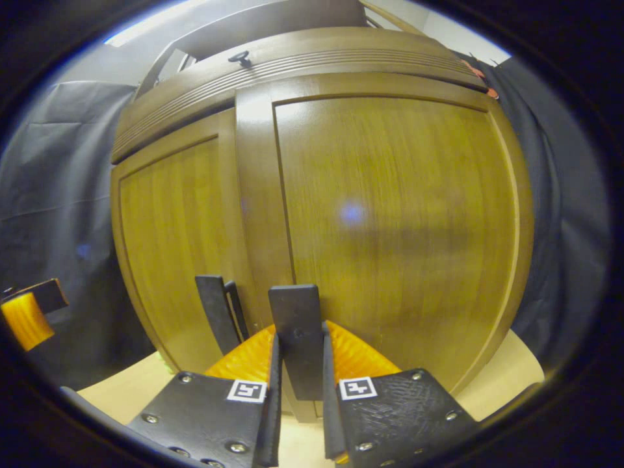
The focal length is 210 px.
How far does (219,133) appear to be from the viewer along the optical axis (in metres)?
0.154

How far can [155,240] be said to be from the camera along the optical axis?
0.188m

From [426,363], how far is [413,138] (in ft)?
0.816

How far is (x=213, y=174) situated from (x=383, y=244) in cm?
15.5

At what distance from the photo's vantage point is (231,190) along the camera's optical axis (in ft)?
0.511

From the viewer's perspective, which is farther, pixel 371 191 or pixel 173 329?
pixel 173 329

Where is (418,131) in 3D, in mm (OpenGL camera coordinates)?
(84, 90, -129)

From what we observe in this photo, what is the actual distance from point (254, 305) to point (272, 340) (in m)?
0.051

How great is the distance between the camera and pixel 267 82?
0.132 metres

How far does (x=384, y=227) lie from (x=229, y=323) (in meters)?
0.149

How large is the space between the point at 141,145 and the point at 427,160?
31.9 cm

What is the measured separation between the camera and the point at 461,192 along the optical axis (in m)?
0.132

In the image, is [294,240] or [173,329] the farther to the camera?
[173,329]

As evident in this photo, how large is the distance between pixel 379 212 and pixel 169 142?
0.221 m

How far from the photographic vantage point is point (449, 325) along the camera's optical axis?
0.151 metres

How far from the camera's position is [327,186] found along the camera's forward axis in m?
0.144

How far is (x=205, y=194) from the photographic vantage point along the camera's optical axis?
16.6cm

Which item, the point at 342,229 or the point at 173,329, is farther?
the point at 173,329

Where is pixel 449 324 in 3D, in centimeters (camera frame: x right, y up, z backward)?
(13.4, -9.6, -15.1)

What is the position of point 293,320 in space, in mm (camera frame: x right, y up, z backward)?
(-12, -66, -129)

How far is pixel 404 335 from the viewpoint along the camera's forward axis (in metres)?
0.157
